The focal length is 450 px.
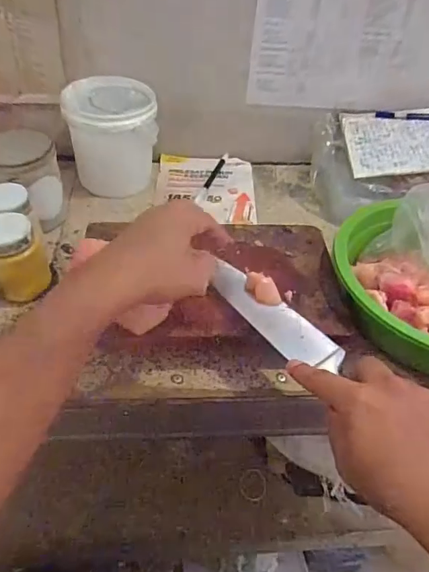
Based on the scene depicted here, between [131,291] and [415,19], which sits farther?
[415,19]

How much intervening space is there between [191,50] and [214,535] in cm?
90.3

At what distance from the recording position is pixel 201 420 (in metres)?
0.966

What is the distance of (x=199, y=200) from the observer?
0.653 meters

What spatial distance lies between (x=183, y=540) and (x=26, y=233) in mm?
740

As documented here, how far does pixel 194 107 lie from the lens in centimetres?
71.3

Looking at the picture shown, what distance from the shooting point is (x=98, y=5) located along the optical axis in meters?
0.614

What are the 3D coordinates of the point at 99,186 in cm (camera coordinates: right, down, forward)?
(-16.5, -14.3, 64.8)

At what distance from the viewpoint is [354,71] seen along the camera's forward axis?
661mm

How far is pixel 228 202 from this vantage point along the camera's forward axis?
0.659 meters

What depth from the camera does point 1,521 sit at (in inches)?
25.87

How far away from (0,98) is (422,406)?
67.1cm

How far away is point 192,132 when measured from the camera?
0.728 m

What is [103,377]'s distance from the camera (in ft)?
1.450

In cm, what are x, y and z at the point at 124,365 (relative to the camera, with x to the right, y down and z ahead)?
(-9.1, 7.9, 45.3)

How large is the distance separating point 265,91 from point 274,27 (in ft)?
0.275

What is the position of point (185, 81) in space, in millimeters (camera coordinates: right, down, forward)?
(-45, -314, 697)

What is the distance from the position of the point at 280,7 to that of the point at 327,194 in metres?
0.256

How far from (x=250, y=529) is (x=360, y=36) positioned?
92.5cm

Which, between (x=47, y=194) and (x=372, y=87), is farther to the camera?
(x=372, y=87)

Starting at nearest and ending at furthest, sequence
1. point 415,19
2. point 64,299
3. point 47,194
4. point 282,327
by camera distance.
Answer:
point 64,299 < point 282,327 < point 47,194 < point 415,19

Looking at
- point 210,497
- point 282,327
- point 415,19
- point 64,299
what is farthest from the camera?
point 210,497
